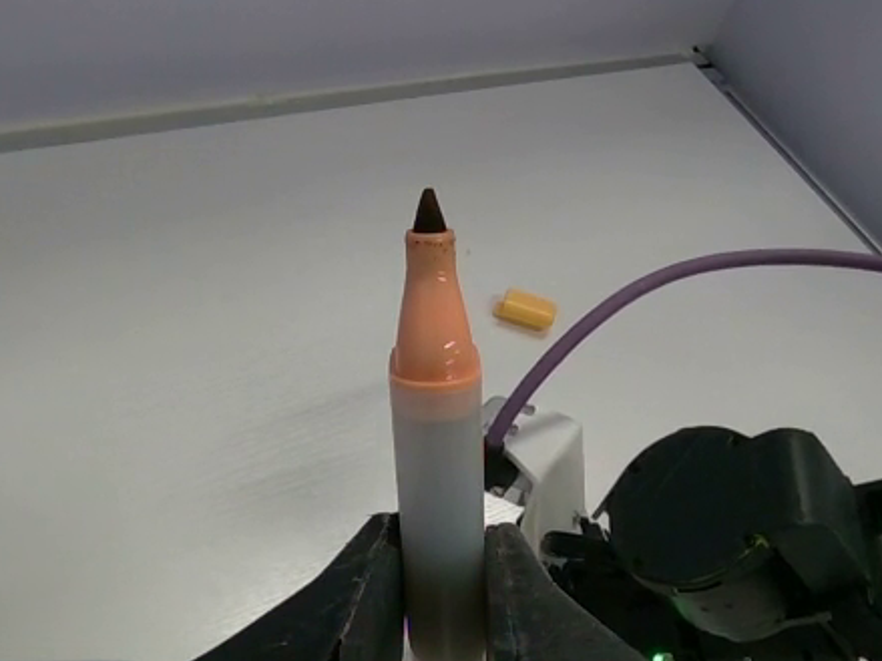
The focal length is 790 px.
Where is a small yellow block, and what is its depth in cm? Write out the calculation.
Position in the image: (523, 308)
Edges: (500, 301), (554, 319)
Span in the image = √((554 - 500)² + (319 - 301)²) = 57 px
Actual span ≈ 4.2 cm
Distance from the camera = focal length × actual span / span in the image = 790 × 4.2 / 57 = 58.2 cm
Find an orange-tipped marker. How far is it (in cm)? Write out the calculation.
Position in the image: (434, 368)
Edges: (396, 475), (483, 473)
Span in the image = √((483 - 396)² + (475 - 473)²) = 87 px
Actual span ≈ 1.4 cm
Distance from the camera = focal length × actual span / span in the image = 790 × 1.4 / 87 = 12.7 cm
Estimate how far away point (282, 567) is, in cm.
44.6
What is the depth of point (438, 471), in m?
0.13
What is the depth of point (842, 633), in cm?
25.7
